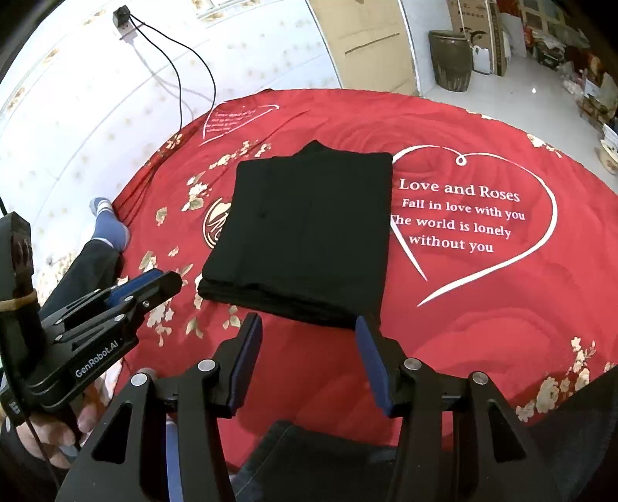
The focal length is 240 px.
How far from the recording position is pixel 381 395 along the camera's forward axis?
7.3 cm

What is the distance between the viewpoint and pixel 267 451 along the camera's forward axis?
137mm

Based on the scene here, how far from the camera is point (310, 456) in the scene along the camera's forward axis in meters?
0.132

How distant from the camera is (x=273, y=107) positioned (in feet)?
1.692

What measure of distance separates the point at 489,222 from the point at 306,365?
22.2 centimetres

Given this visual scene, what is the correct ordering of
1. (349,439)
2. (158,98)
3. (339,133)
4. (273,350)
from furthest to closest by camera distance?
(158,98) → (339,133) → (273,350) → (349,439)

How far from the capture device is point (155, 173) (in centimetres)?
52.3

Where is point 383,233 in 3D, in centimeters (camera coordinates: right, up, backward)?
(7.2, 2.5, -21.5)

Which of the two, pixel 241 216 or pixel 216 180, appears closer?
pixel 241 216

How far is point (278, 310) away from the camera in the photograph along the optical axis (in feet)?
0.732

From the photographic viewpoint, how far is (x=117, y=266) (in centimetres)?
37.9

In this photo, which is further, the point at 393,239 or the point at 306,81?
the point at 306,81

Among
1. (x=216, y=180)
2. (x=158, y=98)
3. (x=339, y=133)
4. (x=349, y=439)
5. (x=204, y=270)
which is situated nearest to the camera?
(x=349, y=439)

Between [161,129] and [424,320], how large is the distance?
728 millimetres

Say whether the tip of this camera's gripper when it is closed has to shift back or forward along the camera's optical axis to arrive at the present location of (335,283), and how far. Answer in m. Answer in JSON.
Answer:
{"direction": "forward", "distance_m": 0.076}

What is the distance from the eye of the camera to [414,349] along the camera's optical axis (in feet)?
0.543

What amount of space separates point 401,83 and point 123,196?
1572mm

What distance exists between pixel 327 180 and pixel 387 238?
10.1 centimetres

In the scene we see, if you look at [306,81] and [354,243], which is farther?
[306,81]

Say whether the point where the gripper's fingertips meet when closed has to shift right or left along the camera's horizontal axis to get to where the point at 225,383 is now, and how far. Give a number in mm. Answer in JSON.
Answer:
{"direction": "left", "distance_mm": 30}

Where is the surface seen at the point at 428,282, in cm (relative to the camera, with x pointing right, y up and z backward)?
(10.6, -2.0, -18.7)

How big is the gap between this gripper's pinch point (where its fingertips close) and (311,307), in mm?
78

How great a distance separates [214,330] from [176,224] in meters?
0.228

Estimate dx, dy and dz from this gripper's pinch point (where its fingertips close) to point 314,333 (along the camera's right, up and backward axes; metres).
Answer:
(0.005, -0.029, -0.075)

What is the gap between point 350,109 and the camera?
0.369 m

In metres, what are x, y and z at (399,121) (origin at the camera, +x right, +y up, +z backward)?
(0.143, 0.213, -0.303)

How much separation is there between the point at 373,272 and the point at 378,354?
0.399ft
